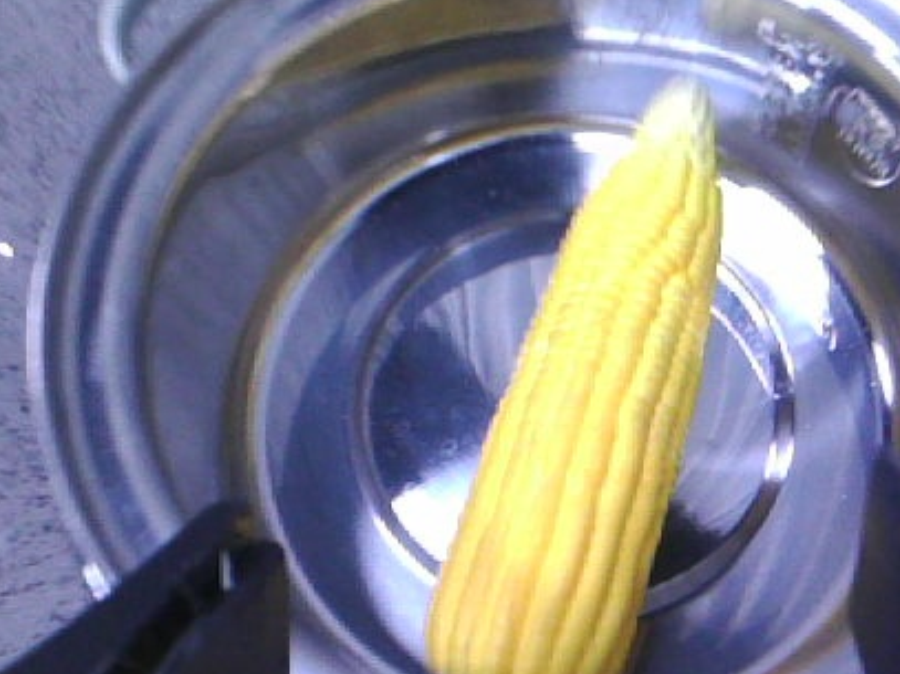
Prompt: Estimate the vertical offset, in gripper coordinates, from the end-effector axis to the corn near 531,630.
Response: 88 millimetres down.

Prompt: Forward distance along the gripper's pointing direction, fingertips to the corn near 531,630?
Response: About 101 millimetres.

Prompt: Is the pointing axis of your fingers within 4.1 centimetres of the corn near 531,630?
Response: No.

